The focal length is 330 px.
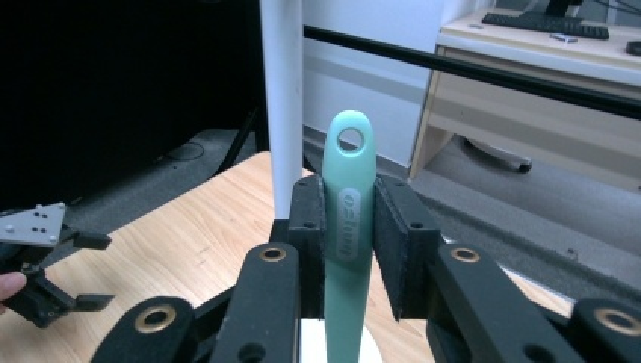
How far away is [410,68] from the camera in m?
1.402

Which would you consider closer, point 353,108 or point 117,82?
point 117,82

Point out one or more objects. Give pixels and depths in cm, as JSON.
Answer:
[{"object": "handle", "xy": [348, 220], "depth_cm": 10.6}, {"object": "desk", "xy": [531, 118], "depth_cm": 123.2}]

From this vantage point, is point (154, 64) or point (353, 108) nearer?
point (154, 64)

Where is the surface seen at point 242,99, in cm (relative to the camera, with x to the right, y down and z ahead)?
(-44.9, -47.6, 190.8)

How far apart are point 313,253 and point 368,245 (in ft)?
0.139

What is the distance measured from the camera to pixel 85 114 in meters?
1.271

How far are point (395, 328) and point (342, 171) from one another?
1.320 feet

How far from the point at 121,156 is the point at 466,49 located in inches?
59.48

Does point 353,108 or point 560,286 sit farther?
point 353,108

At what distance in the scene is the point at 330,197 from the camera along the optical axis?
0.342ft

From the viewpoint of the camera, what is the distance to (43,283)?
35.3 cm

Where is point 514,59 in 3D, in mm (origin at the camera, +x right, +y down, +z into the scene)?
(677, -422, 1133)

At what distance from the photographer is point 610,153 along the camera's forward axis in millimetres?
1134

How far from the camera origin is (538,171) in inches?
70.51

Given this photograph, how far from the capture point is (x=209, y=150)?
1.833 metres

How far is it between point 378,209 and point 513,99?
1384 mm

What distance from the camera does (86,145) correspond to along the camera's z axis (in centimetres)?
132.9
